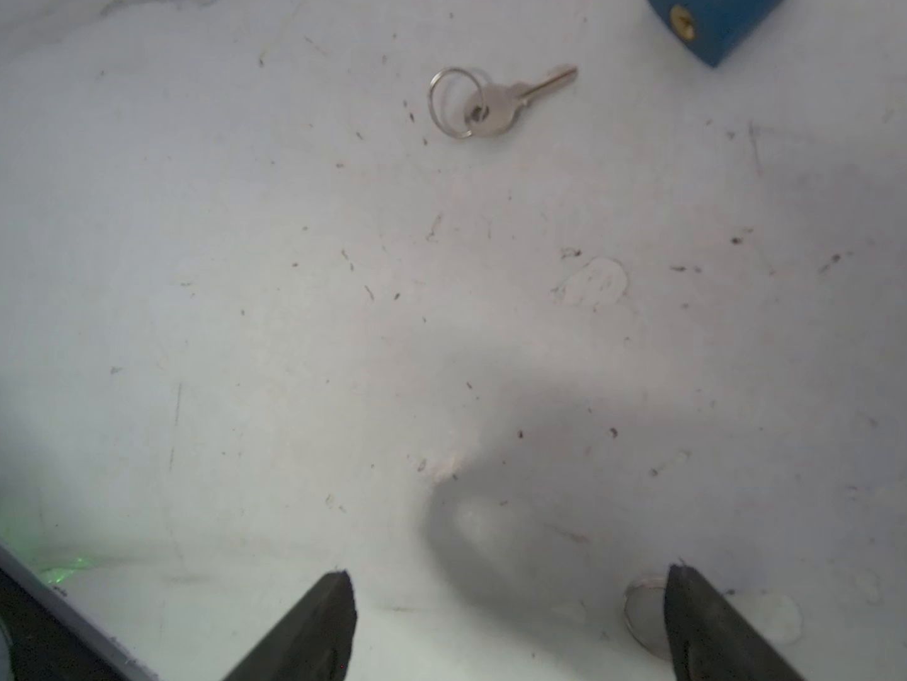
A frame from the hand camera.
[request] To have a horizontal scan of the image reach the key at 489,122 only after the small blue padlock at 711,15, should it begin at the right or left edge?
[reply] right
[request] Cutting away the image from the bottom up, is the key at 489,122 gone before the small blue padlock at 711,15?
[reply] yes
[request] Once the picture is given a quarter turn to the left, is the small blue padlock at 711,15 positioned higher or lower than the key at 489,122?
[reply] higher
